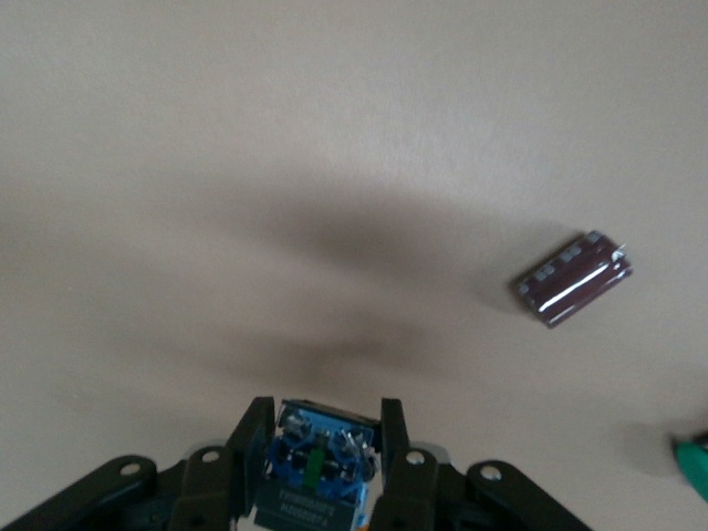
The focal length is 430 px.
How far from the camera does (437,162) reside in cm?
23.8

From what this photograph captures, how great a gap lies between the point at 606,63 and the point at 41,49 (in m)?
0.312

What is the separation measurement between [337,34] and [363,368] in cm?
19.2

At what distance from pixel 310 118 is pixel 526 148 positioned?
120 mm

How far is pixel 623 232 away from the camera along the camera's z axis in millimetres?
237

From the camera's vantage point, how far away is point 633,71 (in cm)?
22.1

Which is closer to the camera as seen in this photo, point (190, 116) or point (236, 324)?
point (190, 116)

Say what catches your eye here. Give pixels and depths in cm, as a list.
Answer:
- brown cylinder [572, 279]: 21.9 cm

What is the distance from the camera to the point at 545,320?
226 millimetres

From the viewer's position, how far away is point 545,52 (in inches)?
8.77

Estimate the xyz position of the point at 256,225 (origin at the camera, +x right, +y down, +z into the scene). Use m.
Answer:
(-0.059, -0.025, 0.253)

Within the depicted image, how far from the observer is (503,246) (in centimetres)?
24.3

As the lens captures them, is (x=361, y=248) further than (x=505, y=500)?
Yes

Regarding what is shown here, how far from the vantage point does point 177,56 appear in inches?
9.37

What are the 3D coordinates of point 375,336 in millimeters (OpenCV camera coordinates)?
(11, 42, 260)

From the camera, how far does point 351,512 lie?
128 millimetres

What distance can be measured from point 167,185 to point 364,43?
13.9cm

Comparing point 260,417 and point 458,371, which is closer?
point 260,417
